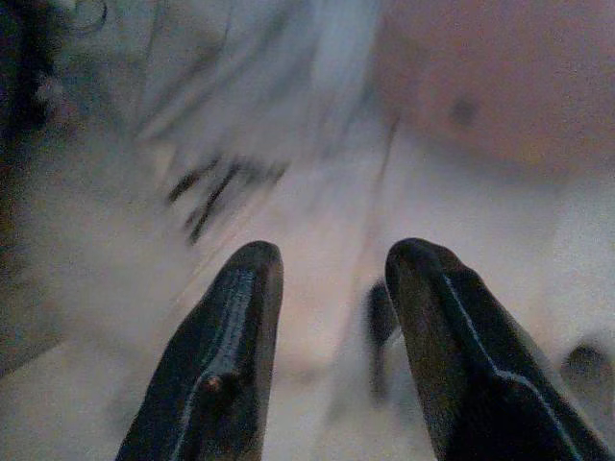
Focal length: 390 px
the surface at (x=328, y=436)/the surface at (x=29, y=279) closer to camera ... The surface at (x=328, y=436)
closer one (the surface at (x=410, y=68), the surface at (x=336, y=264)) ... The surface at (x=410, y=68)
more remote of the surface at (x=527, y=95) and the surface at (x=323, y=240) ... The surface at (x=323, y=240)
depth to the surface at (x=573, y=70) ... 35.5 cm
Euclidean distance the surface at (x=573, y=70) to the surface at (x=29, y=279) ... 96.7 cm
